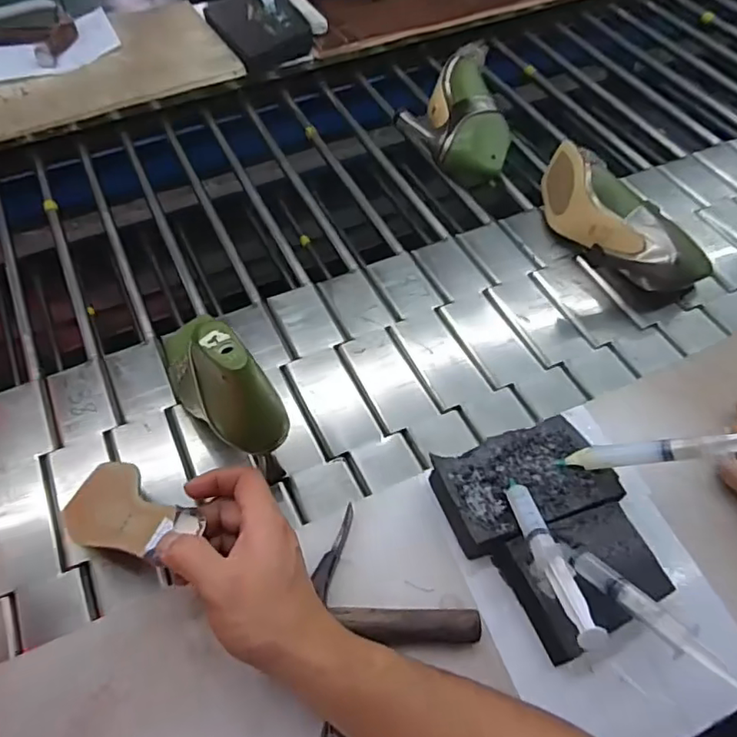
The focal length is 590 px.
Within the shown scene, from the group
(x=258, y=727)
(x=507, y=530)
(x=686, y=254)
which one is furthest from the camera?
(x=686, y=254)

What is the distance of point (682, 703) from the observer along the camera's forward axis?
0.41m

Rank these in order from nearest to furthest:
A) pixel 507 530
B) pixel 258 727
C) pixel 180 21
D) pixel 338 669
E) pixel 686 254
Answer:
pixel 338 669 → pixel 258 727 → pixel 507 530 → pixel 686 254 → pixel 180 21

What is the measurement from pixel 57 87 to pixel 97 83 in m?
0.06

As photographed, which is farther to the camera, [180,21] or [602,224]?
[180,21]

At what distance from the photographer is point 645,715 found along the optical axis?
0.41 meters

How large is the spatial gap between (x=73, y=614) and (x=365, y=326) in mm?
408

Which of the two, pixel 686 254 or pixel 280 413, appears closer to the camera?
pixel 280 413

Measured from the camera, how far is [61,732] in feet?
1.23

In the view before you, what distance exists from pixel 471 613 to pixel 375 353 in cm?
31.2

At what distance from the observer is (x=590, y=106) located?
104.3cm

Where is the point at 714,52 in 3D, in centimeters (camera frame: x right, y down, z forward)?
(59.0, -53.7, 110.0)

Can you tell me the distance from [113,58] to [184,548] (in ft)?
2.77

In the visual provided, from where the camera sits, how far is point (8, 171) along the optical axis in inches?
34.34

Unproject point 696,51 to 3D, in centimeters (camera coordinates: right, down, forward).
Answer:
(55.9, -53.8, 109.8)

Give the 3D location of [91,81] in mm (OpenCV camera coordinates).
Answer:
(-409, -420, 881)

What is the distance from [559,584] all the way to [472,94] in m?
0.72

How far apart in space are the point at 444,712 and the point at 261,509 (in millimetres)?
163

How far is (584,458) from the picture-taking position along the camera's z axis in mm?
471

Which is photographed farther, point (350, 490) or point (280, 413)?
point (350, 490)

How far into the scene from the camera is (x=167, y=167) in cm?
91.3

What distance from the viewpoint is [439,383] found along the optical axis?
63.2cm

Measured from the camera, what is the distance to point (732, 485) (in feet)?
1.63
